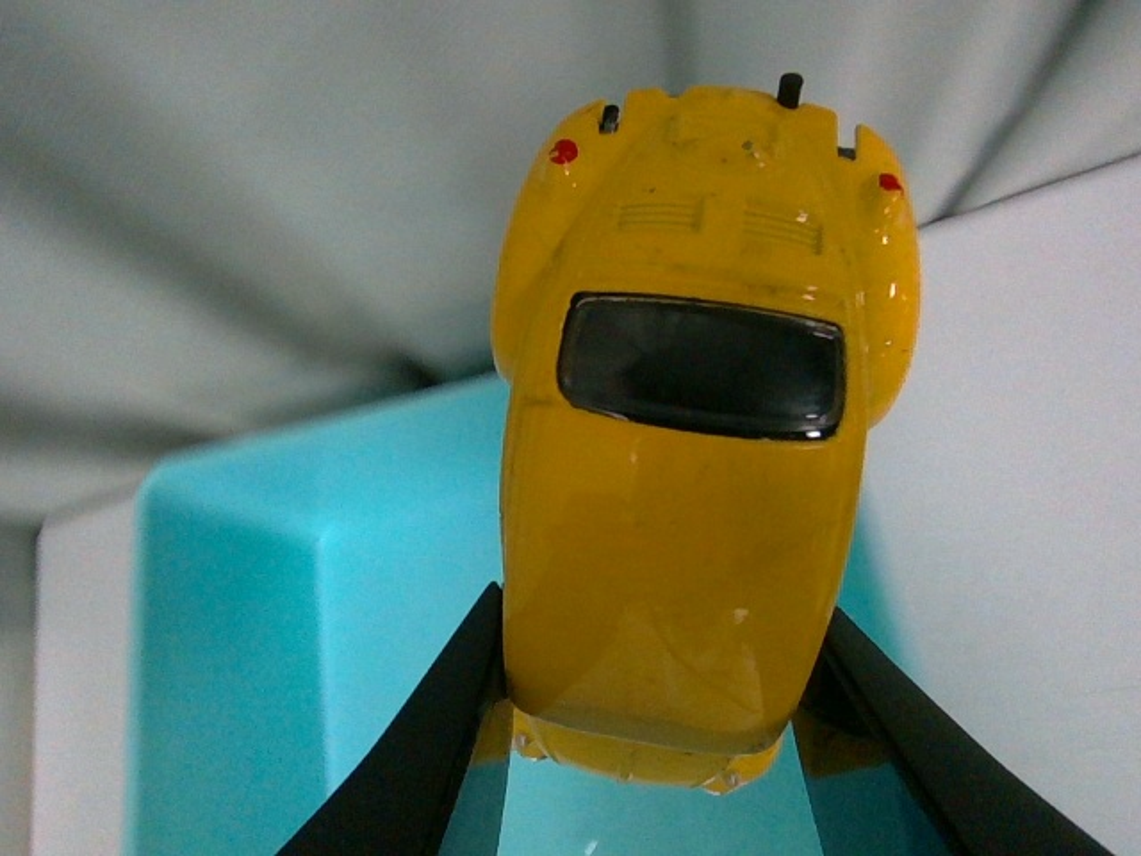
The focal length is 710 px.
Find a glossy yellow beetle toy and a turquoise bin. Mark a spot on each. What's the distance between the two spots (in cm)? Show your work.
Glossy yellow beetle toy: pixel (706, 311), depth ≈ 6.8 cm
Turquoise bin: pixel (314, 557), depth ≈ 33.6 cm
Difference across the image ≈ 15.0 cm
Depth difference = 33.6 − 6.8 = 26.8 cm
Straight-line distance = √(difference across the image² + depth difference²) = √(15.0² + 26.8²) = 30.7 cm
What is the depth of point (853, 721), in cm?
7.1
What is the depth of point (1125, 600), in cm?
26.5
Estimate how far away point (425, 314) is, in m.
0.260
